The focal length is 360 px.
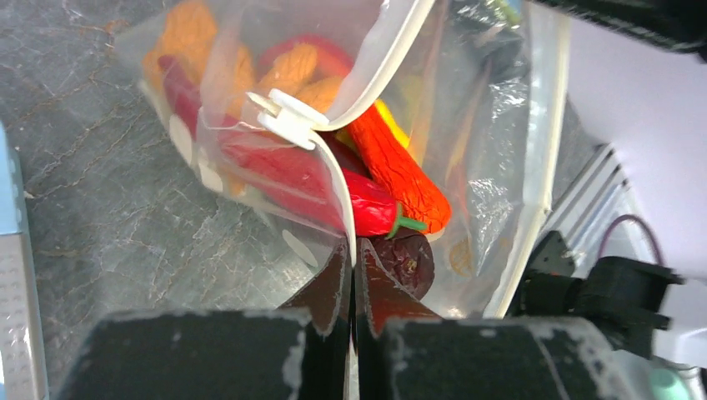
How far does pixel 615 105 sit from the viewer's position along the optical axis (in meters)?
0.530

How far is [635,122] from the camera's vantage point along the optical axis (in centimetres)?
52.7

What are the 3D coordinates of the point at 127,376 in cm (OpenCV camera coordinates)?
(-2.0, 1.5, 3.1)

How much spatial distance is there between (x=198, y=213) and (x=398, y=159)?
0.169 m

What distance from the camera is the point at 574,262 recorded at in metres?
0.503

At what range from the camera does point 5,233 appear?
0.531ft

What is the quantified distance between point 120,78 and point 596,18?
28.9 centimetres

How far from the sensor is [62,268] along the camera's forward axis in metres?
0.236

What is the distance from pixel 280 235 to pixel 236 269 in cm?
4.4

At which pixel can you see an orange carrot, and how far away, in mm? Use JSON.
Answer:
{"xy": [400, 170], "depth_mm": 199}

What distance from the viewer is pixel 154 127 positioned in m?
0.267

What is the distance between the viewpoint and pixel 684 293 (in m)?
0.313

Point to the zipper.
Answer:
(379, 62)

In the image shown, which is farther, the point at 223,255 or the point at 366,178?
the point at 223,255

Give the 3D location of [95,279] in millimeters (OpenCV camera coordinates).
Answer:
(-180, 54, 244)

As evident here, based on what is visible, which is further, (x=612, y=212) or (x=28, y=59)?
(x=612, y=212)

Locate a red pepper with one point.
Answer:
(292,170)

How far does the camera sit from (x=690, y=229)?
1.863ft

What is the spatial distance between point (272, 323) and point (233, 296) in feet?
0.907

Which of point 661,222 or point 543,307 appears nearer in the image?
point 543,307
